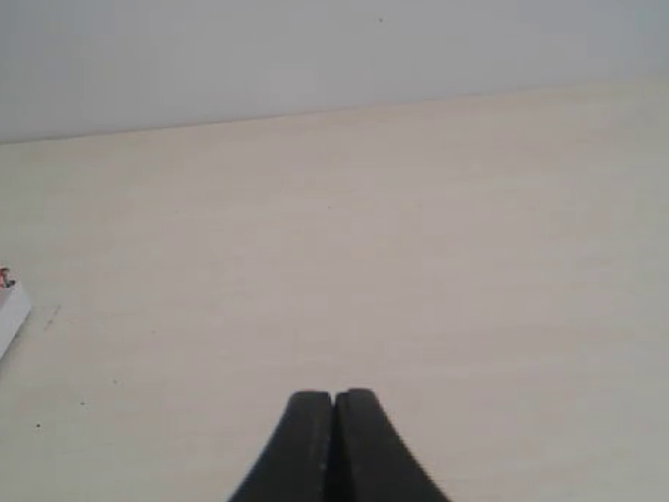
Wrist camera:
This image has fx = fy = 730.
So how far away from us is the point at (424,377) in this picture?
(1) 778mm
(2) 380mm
2
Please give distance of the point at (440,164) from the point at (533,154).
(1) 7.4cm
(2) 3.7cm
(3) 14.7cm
1
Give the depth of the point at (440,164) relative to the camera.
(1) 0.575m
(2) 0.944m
1
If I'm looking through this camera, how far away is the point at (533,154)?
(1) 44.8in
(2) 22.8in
2
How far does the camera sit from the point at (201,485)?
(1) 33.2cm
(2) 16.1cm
1
